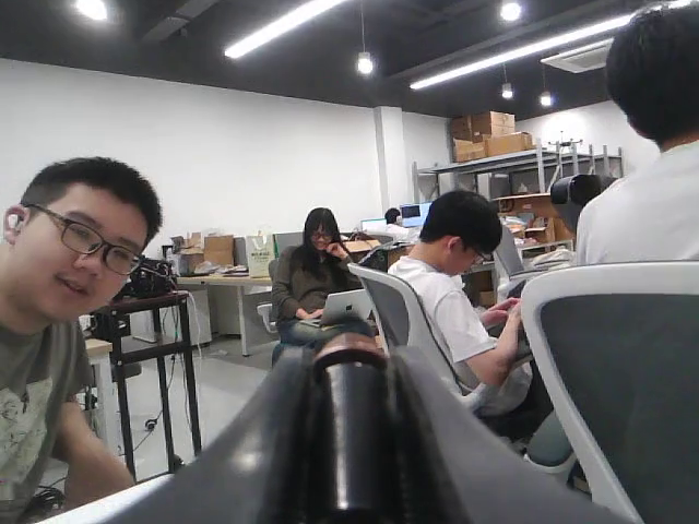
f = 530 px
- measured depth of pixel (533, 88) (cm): 705.6
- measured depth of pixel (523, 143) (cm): 686.1
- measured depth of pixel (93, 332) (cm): 195.8
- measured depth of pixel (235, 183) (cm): 586.0
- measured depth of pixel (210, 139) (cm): 574.0
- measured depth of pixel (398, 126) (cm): 723.7
